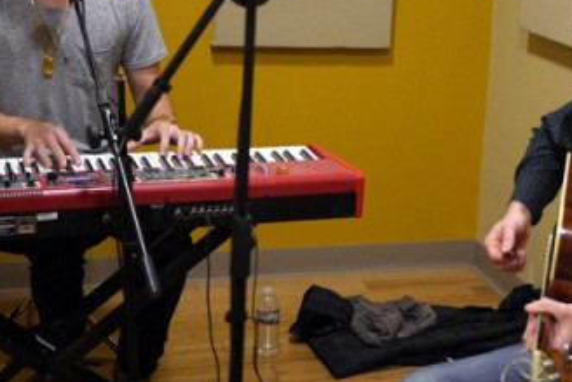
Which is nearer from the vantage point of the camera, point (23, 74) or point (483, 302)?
point (23, 74)

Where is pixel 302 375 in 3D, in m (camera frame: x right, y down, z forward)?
(0.05, 0.57, 3.62)

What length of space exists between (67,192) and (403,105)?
2.22 m

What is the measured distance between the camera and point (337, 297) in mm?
3983

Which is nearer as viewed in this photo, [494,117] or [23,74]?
[23,74]

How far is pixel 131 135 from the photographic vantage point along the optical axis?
6.53 feet

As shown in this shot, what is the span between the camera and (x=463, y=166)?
4.59 meters

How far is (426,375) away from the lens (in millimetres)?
2269

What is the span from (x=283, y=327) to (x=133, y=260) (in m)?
1.44

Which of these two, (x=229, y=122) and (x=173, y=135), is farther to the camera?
(x=229, y=122)

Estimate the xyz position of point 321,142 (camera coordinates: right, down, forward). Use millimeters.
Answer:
(137, -186, 4422)

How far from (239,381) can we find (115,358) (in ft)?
5.86

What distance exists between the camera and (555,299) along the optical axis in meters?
2.07

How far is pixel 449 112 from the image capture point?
4.52 metres

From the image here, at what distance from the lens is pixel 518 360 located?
224 cm

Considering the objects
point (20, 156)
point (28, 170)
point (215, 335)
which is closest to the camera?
point (28, 170)

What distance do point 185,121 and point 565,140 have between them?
204 cm

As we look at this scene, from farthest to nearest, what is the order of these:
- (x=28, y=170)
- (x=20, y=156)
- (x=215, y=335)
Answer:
1. (x=215, y=335)
2. (x=20, y=156)
3. (x=28, y=170)

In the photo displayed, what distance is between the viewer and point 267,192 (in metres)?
2.59

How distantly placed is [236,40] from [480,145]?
1088 mm

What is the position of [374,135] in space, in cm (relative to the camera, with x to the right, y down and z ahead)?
(34, -22, 447)

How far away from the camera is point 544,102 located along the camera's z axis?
4014 millimetres

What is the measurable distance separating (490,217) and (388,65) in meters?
0.72
